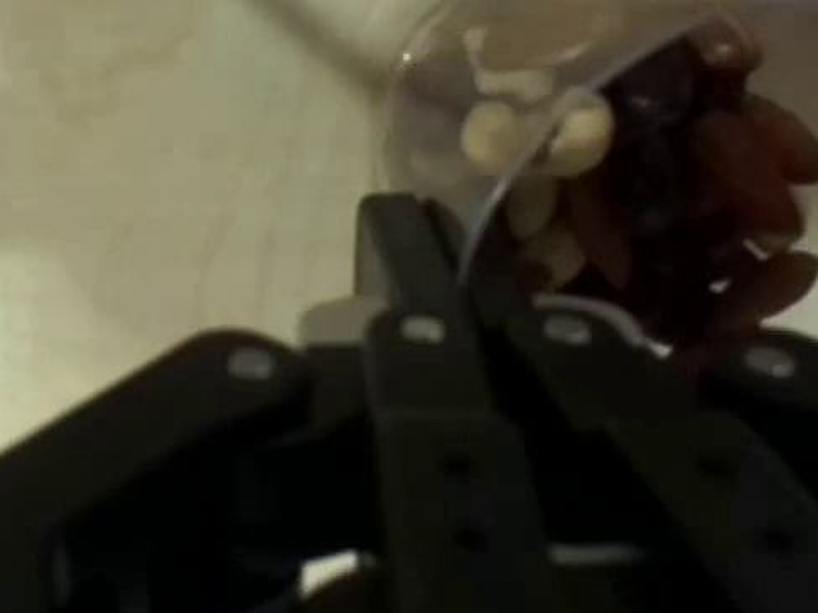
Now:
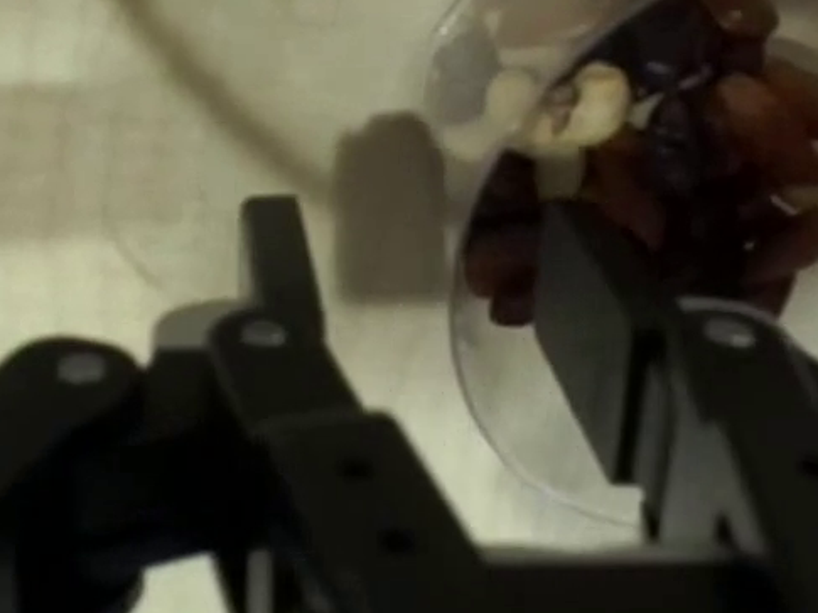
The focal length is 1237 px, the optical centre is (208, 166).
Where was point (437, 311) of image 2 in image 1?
hidden
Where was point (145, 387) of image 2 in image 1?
on the gripper
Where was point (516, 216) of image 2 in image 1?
moved
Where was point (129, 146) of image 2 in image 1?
out of view
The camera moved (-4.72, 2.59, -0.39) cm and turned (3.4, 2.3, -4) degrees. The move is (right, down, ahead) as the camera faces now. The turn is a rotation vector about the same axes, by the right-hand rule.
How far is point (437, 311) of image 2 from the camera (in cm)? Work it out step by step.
Same point in image 1: hidden, so can't triangulate
Depth by eye ≈ 24.3 cm
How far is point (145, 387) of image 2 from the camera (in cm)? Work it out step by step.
Same point in image 1: it moves with the camera, so can't triangulate
Depth by eye ≈ 12.5 cm
